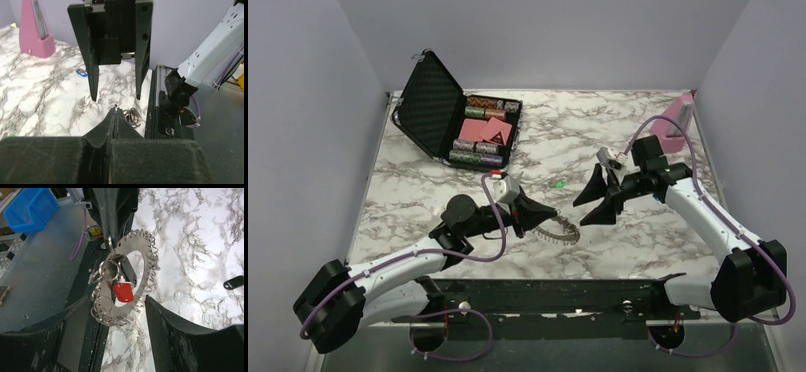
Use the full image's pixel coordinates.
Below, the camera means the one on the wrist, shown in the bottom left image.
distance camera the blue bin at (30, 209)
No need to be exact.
636mm
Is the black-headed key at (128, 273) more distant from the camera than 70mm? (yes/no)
yes
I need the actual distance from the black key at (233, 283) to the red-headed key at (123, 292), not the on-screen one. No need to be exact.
289mm
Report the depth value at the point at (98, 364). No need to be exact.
327mm
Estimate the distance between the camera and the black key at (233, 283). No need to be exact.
322mm
